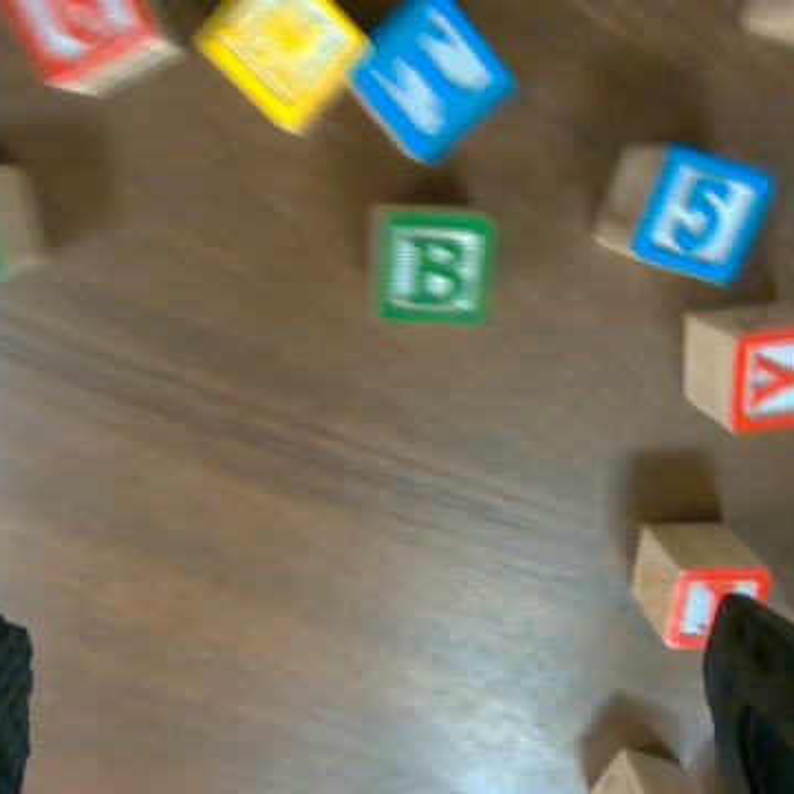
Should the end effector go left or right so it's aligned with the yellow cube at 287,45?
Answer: left
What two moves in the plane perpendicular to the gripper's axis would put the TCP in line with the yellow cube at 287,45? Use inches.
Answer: left: 0.6 inches, up: 2.9 inches
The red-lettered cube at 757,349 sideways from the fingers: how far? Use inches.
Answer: right: 4.7 inches
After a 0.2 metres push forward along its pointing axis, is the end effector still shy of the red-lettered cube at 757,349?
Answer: no
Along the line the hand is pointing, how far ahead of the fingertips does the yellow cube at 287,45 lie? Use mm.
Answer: 131 millimetres
